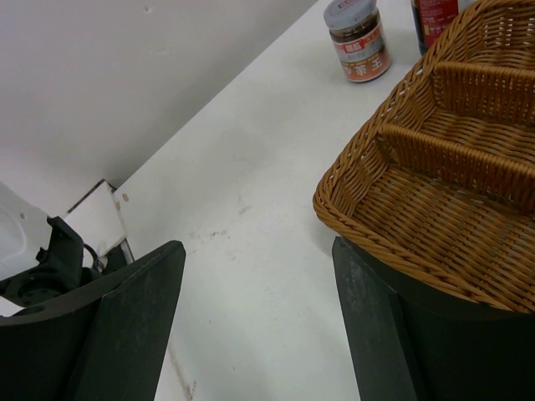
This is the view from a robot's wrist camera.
In the approach direction, what's the distance between the fingertips and the jar lid? (Unit: mm) Format: JSON
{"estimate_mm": 326}
The jar lid, relative to the gripper: left side or right side? Format: JSON
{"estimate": "right"}
